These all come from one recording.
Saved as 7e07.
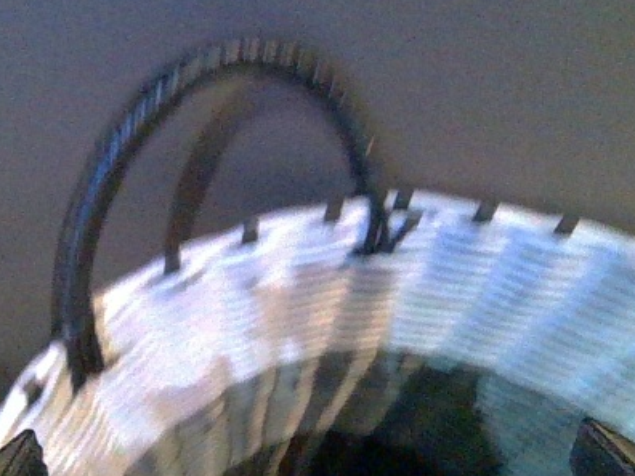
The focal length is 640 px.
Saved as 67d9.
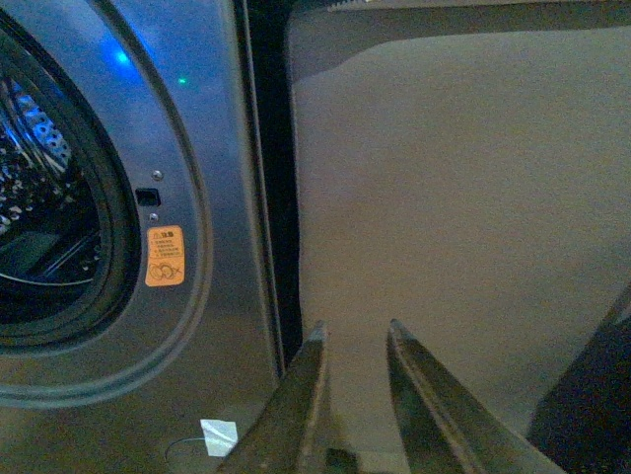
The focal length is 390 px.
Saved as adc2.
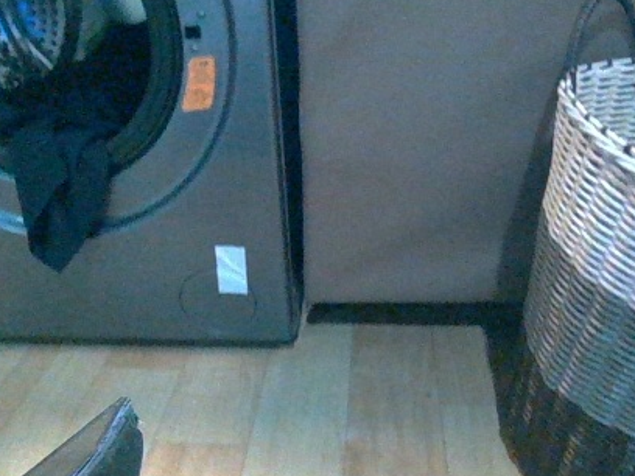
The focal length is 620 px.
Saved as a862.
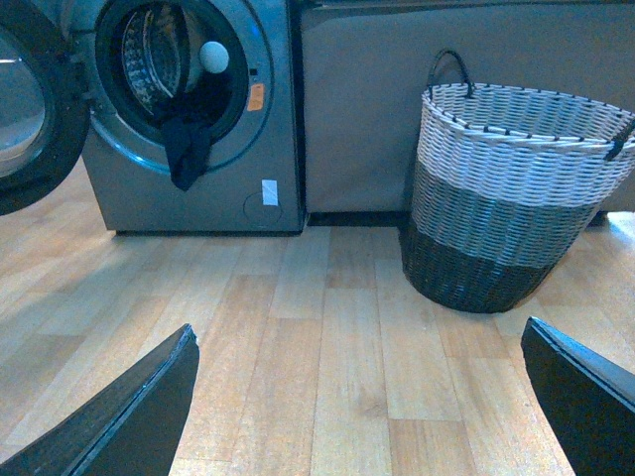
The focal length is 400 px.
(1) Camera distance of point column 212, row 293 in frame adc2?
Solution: 837 millimetres
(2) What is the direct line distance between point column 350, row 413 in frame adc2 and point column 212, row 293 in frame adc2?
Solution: 249 millimetres
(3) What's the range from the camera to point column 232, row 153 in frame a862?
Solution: 1076 millimetres
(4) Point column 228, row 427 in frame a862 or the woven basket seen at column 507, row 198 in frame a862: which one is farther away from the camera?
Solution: the woven basket seen at column 507, row 198 in frame a862
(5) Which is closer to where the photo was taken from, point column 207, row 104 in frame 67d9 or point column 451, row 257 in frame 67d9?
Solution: point column 207, row 104 in frame 67d9
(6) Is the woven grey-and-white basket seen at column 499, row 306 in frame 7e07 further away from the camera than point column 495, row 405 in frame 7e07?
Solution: no
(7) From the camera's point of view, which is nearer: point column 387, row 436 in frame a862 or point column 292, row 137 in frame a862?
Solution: point column 387, row 436 in frame a862
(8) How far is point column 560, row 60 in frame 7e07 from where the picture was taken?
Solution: 240 millimetres
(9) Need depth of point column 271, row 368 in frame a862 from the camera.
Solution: 791 millimetres
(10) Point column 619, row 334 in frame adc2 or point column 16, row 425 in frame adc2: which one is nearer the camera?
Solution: point column 619, row 334 in frame adc2
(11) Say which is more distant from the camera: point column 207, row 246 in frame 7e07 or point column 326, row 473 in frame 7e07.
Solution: point column 326, row 473 in frame 7e07
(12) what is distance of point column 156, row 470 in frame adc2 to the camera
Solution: 757 millimetres
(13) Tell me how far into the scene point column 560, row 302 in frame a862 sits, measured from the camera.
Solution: 935 millimetres
